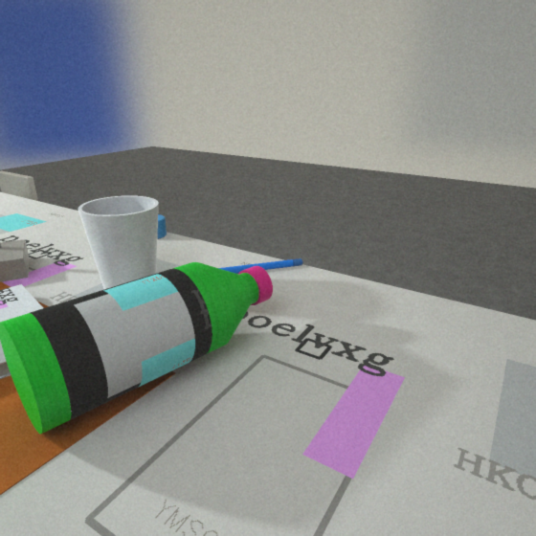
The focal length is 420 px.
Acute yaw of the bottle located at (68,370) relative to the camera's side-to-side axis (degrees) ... 43 degrees
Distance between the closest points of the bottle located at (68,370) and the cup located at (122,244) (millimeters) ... 72 millimetres
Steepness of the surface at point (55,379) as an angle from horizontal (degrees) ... 70 degrees
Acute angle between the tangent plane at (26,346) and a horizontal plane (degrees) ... 32 degrees
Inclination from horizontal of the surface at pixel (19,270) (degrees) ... 90 degrees
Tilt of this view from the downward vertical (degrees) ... 66 degrees
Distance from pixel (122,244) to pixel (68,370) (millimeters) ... 168 millimetres
